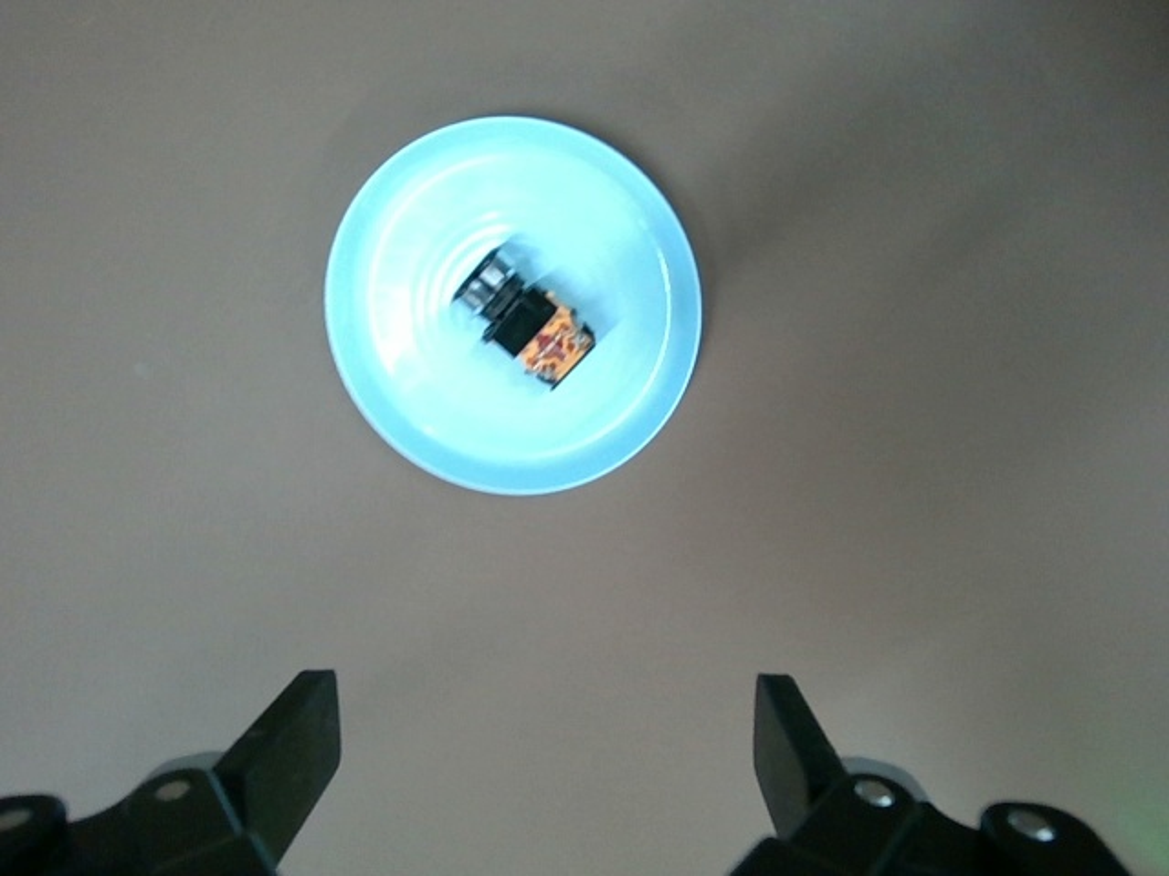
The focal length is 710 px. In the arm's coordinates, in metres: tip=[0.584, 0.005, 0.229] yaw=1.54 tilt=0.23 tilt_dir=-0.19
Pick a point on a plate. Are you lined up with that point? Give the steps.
Plate: at (587, 227)
Where the gripper would land: (586, 429)
Gap right in the image ≈ 0.002 m
Gap up in the image ≈ 0.103 m
Image right, in the arm's axes = (cos(yaw), sin(yaw)) = (cos(1.54), sin(1.54)) = (0.031, 1.000)
Image up, in the arm's axes = (-sin(yaw), cos(yaw)) = (-1.000, 0.031)
Move = gap right * image right + gap up * image up = 0.002 * (0.031, 1.000) + 0.103 * (-1.000, 0.031) = (-0.103, 0.005) m
New position = tip + move = (0.584, 0.005) + (-0.103, 0.005) = (0.481, 0.010) m
Distance to move = sqrt((-0.103)^2 + 0.005^2) = 0.103 m
Lined up (within 0.02 m)? 0.103 >= 0.02, so no
